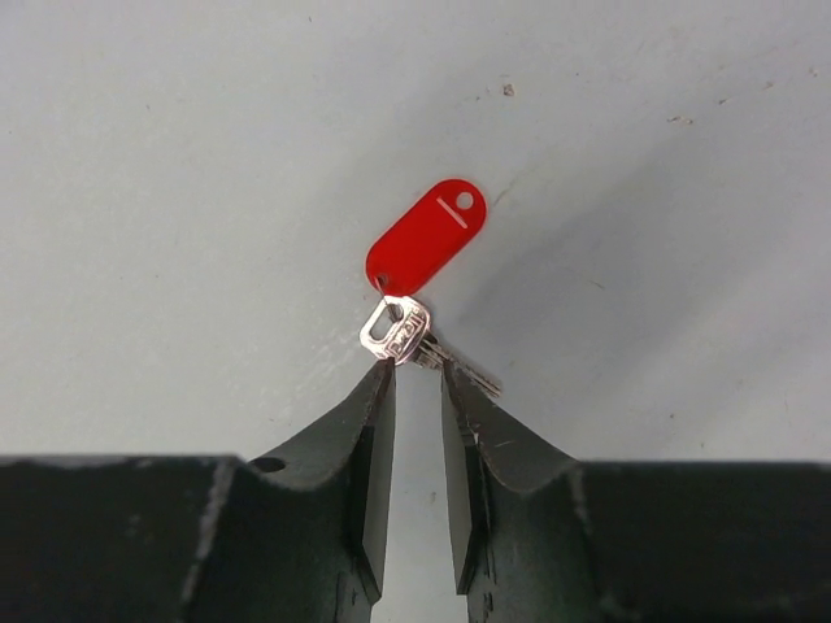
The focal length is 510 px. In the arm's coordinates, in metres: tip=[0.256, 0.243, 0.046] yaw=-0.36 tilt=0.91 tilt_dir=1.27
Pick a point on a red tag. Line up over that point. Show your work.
Red tag: pixel (446, 219)
Going straight down, the gripper lands at: (424, 364)
Error right in the picture ≈ 0.008 m
Error up in the picture ≈ 0.050 m
Picture right, in the arm's axes = (cos(yaw), sin(yaw)) = (cos(-0.36), sin(-0.36)) = (0.936, -0.352)
Picture up, in the arm's axes = (-sin(yaw), cos(yaw)) = (0.352, 0.936)
Move = error right × picture right + error up × picture up = 0.008 × (0.936, -0.352) + 0.050 × (0.352, 0.936) = (0.025, 0.044) m
New position = tip + move = (0.256, 0.243) + (0.025, 0.044) = (0.281, 0.287) m
Length of the move = √(0.025² + 0.044²) = 0.051 m
Lined up before moving (within 0.02 m)? 0.051 ≥ 0.02, so no
